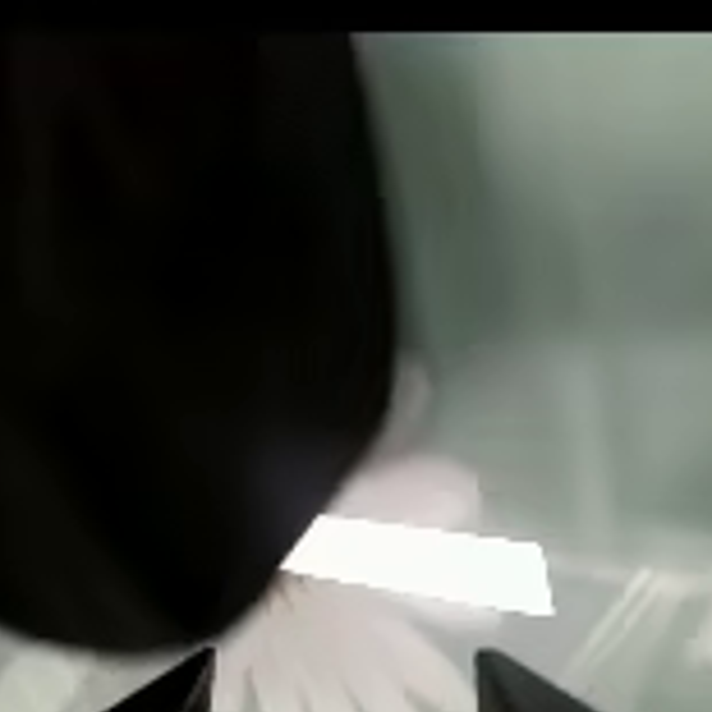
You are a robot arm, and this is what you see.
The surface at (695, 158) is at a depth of 14.3 cm.
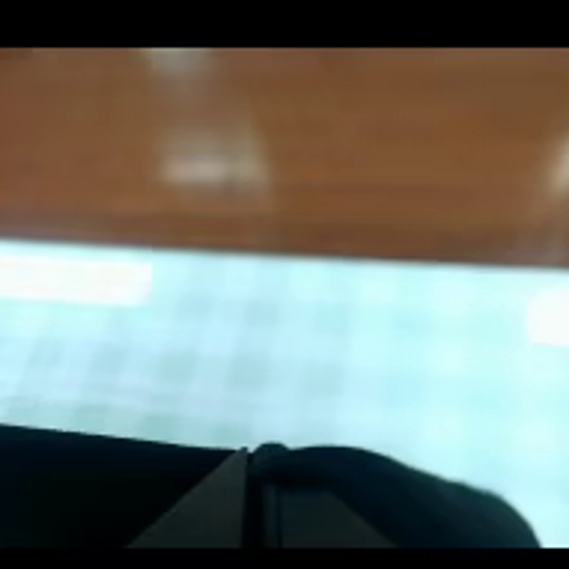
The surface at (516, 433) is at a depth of 62.4 cm.
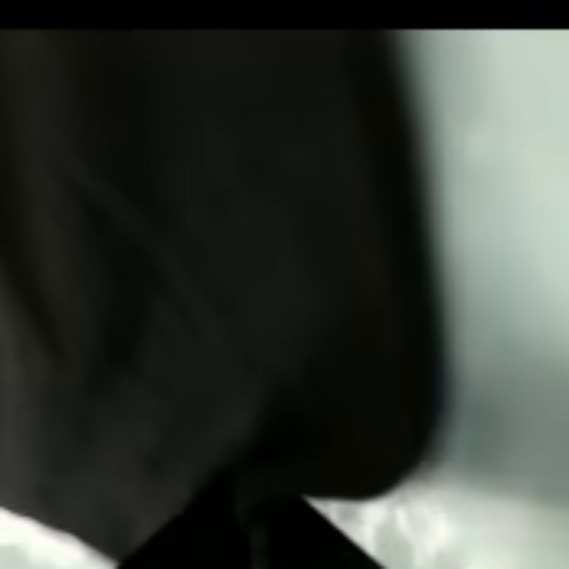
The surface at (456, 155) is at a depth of 11.8 cm.
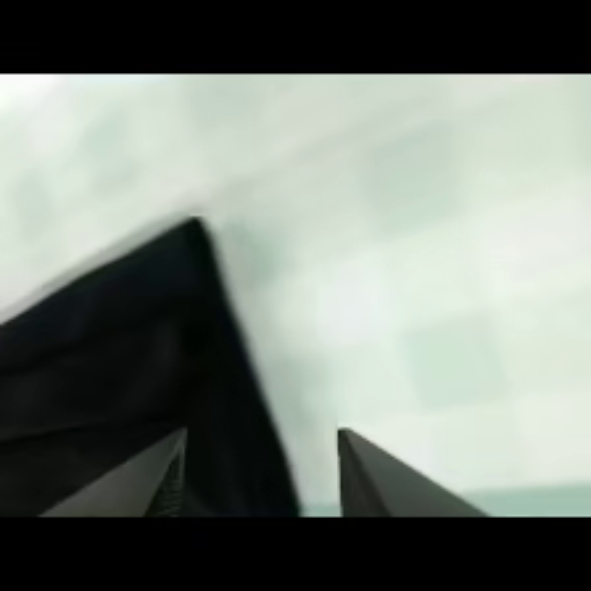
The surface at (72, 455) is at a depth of 42.1 cm.
